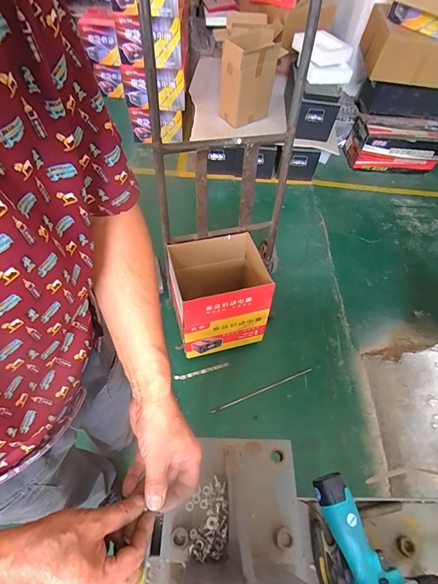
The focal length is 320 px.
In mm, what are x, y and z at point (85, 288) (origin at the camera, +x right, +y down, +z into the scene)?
(-132, -3, 313)

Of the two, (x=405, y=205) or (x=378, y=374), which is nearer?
(x=378, y=374)

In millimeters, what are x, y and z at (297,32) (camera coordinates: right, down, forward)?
(350, -1160, 1413)

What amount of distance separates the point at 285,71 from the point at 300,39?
39.6 cm

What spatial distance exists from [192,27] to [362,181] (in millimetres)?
1586

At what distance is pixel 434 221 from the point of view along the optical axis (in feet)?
6.684

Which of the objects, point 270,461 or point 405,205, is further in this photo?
point 405,205

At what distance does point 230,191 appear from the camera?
1940mm

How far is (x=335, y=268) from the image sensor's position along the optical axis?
1.774 m

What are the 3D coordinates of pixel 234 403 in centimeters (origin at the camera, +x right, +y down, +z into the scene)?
(6.4, 47.1, 133.6)

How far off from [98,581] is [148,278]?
0.300m

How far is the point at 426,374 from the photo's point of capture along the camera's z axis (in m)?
1.297

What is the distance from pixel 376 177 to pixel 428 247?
25.96 inches

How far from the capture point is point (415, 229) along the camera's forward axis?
2.040 m

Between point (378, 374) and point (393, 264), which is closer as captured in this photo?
point (378, 374)

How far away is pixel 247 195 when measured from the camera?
1.192 metres

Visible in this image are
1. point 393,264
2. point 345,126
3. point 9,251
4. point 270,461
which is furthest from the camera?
point 345,126

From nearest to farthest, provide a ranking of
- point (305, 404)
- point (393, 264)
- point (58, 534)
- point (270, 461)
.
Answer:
point (58, 534)
point (270, 461)
point (305, 404)
point (393, 264)

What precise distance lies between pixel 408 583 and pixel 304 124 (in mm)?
1850

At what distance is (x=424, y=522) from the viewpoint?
1.891ft

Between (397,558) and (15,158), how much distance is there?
30.67 inches

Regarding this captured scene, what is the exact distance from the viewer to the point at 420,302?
170.4 centimetres

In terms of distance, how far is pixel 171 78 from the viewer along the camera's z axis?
1.770 m
